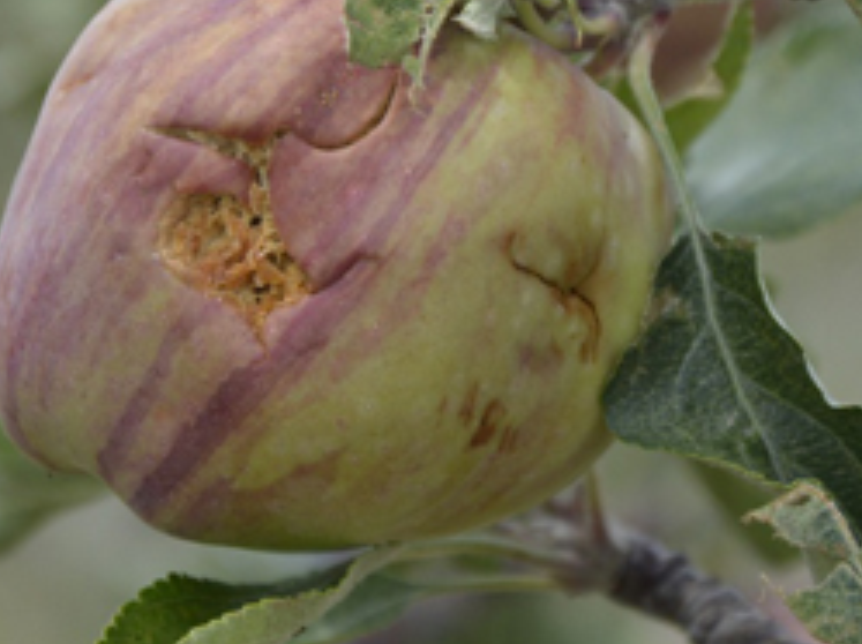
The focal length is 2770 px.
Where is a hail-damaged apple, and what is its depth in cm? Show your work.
Location: (316, 261)
Edge pixels: (5, 233), (649, 289)
Apparent size = sqrt((649 - 5)^2 + (289 - 233)^2) = 646 px
Actual size ≈ 6.1 cm
Depth = focal length * actual size / apparent size = 2770 * 6.1 / 646 = 26.2 cm
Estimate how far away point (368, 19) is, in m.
0.258
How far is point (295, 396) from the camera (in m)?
0.258
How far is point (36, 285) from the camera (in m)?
0.268
